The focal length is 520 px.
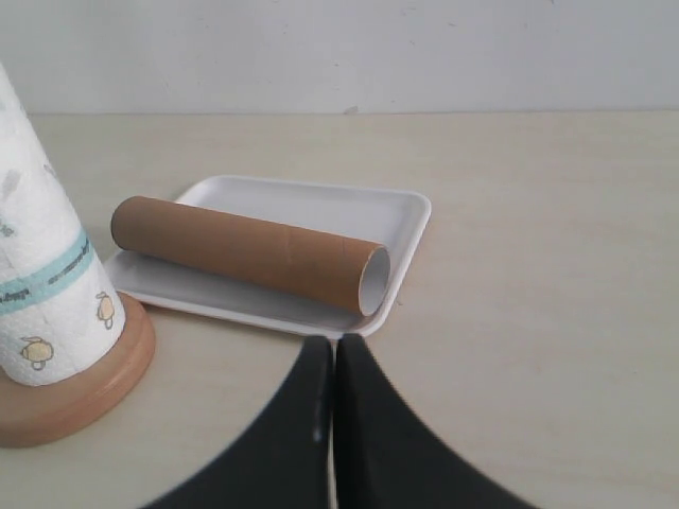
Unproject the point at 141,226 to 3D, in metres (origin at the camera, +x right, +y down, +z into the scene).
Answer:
(-0.164, -0.005, 0.441)

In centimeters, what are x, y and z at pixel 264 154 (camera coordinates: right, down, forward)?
(-9.1, -9.8, 65.2)

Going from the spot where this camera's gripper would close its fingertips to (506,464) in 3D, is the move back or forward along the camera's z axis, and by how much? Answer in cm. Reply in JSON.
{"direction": "forward", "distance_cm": 16.4}

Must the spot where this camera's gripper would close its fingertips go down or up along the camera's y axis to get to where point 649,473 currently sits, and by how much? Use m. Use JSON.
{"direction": "down", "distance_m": 0.091}

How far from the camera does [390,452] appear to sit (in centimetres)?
7.2

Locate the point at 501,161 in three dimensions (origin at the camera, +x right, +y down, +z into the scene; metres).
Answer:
(0.173, -0.075, 0.555)

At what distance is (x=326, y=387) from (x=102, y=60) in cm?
82.9

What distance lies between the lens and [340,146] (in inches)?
25.21

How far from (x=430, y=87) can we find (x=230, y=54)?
0.903 ft

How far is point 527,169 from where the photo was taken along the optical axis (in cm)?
53.5

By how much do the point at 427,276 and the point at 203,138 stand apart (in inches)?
16.94

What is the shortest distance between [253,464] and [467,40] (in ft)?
2.05

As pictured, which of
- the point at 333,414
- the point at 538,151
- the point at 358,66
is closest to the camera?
the point at 333,414

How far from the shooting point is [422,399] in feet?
1.06

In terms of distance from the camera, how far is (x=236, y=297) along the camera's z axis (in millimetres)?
423

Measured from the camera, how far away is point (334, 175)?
58.0cm

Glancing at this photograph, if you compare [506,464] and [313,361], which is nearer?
[313,361]

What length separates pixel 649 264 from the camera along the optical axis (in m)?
0.40

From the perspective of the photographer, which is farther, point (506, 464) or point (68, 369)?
point (68, 369)

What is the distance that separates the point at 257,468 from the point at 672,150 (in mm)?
584

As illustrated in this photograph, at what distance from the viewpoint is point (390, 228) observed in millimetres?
476

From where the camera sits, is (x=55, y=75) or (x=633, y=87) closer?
(x=633, y=87)

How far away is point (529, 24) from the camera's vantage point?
584 millimetres

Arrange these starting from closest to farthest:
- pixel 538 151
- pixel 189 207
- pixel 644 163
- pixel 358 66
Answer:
pixel 189 207, pixel 644 163, pixel 538 151, pixel 358 66

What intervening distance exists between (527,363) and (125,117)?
72.8 cm

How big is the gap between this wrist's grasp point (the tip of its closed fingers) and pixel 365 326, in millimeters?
254

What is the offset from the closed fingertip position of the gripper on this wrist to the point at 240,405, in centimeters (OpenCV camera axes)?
(-6.2, 8.0, 21.9)
